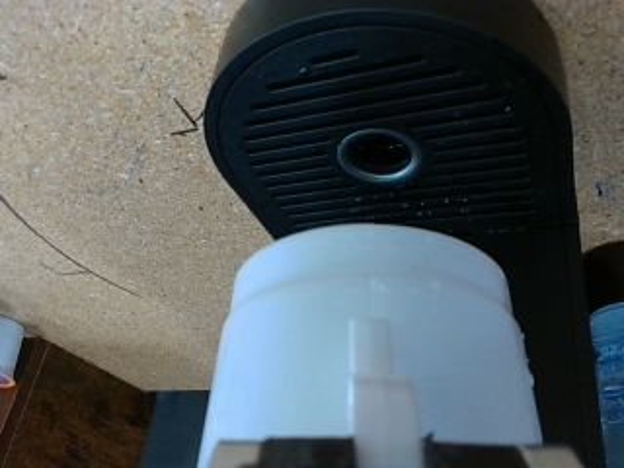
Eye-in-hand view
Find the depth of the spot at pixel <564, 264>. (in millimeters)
211 mm

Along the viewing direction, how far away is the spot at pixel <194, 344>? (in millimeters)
468 mm

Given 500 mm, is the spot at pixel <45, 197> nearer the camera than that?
yep

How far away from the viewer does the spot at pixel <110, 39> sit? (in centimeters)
21.0 cm

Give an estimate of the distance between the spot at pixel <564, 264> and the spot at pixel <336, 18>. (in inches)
4.7 in

